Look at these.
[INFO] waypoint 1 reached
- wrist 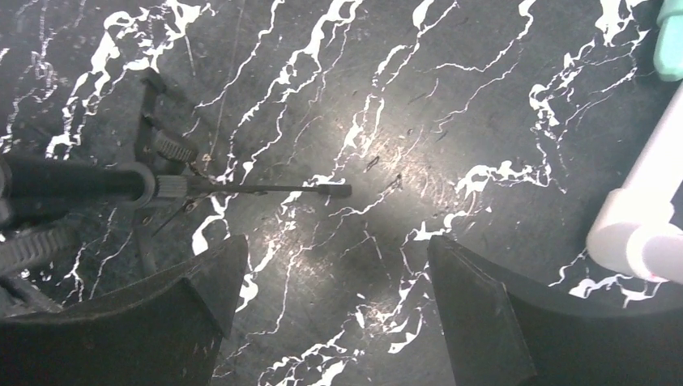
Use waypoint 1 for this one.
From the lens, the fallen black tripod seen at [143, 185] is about 16.4 centimeters away.
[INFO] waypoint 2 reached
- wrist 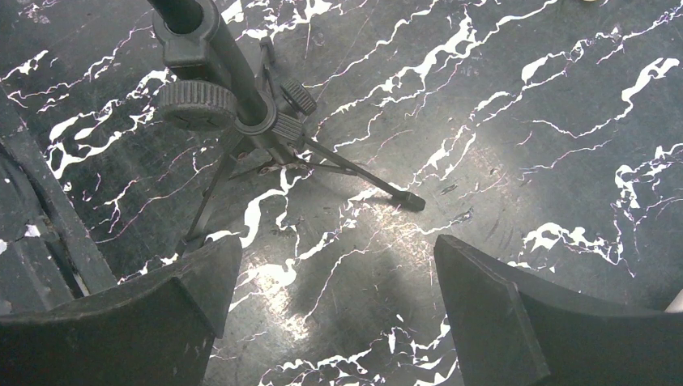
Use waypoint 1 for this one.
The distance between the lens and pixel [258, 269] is 25.8 centimeters.
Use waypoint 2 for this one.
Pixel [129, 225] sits 25.5 centimeters from the camera.
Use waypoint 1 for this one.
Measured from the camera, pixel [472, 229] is 24.6 centimeters away.
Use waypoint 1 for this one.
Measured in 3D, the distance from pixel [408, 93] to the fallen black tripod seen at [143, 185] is 17.8 centimeters.
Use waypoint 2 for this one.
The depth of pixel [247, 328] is 23.8 centimeters.
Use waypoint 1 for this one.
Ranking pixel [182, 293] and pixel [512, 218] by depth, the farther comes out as pixel [512, 218].
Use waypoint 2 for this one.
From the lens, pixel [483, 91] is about 26.2 centimeters away.
